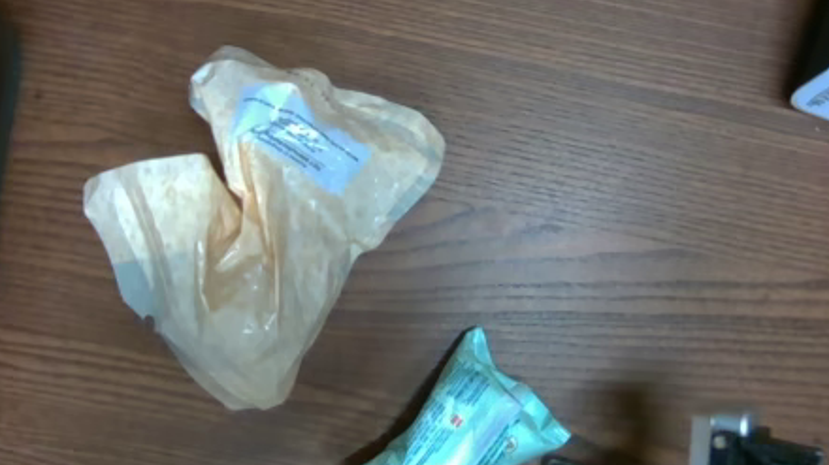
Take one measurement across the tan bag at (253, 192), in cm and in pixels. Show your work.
Real span ~ 16.1 cm
Edge pixels: (158, 331), (329, 81)
Span in pixels = sqrt((329 - 158)**2 + (331 - 81)**2) = 303 px
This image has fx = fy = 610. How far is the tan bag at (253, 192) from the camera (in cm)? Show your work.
Depth = focal length * real span / span in pixels = 610 * 16.1 / 303 = 32.4 cm
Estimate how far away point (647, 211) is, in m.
0.378
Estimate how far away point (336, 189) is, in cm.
32.4
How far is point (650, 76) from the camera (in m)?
0.372
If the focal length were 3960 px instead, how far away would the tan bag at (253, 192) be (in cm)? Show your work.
Depth = focal length * real span / span in pixels = 3960 * 16.1 / 303 = 210.4 cm
